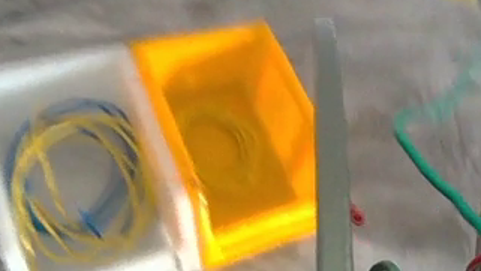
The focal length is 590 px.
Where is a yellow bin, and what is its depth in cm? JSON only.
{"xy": [231, 101], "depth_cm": 55.4}
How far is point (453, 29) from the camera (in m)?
0.69
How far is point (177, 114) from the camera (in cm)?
52.4
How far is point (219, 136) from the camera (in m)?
0.53
